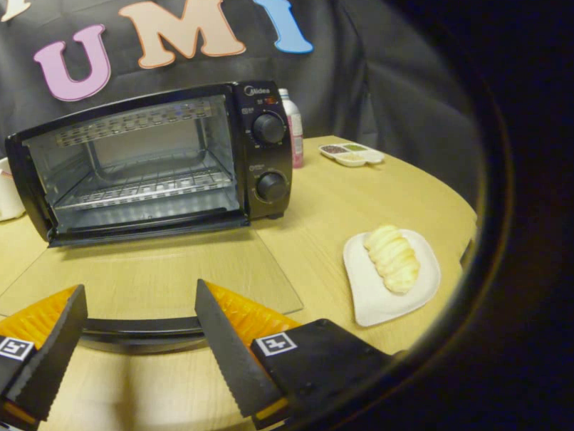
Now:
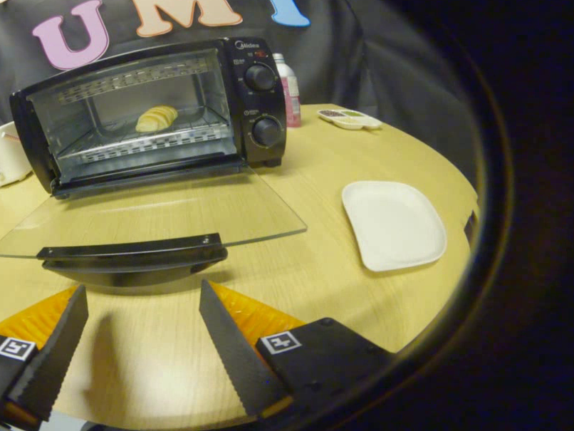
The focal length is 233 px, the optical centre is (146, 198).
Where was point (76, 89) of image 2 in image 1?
[75, 132]
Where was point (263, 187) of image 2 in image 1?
[265, 247]
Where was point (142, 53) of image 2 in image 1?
[145, 98]
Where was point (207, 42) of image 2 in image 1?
[215, 87]
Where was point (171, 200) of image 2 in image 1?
[170, 258]
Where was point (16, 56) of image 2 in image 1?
[17, 82]
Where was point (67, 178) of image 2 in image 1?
[64, 228]
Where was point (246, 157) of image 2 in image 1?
[248, 212]
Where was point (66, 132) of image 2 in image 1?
[64, 177]
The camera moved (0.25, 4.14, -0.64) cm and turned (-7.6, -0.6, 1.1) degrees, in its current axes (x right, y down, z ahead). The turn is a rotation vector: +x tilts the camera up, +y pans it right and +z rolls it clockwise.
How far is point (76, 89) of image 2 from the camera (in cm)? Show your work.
Match in image 1: (75, 132)
Lens distortion: too large to triangulate
Estimated depth ≈ 29.0 cm
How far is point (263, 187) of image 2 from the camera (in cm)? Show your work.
Match in image 1: (265, 247)
Lens distortion: too large to triangulate
Estimated depth ≈ 26.1 cm
